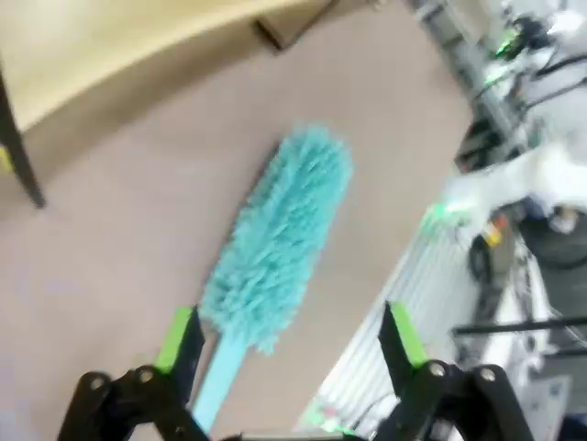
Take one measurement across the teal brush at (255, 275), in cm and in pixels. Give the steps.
Actual size ≈ 11.2 cm
Edges: (220, 259), (302, 297)
Size in the image = √((302 - 220)² + (297 - 259)²) = 90 px
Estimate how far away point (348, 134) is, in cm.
54.5
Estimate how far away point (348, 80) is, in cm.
57.4
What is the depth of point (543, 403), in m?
0.765
